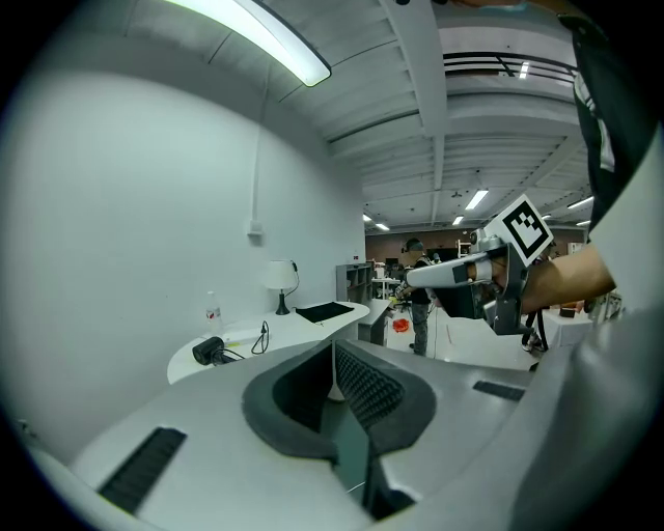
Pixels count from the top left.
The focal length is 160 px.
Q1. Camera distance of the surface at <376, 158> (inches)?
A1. 80.5 in.

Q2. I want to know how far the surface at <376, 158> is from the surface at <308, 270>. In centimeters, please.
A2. 198.8 cm.

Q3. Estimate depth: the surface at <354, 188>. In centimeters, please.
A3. 223.6 cm.

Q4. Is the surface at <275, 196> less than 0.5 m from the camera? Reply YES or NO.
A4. NO.

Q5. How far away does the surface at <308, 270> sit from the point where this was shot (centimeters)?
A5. 138.9 cm.

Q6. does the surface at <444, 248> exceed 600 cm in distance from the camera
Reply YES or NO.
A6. NO.

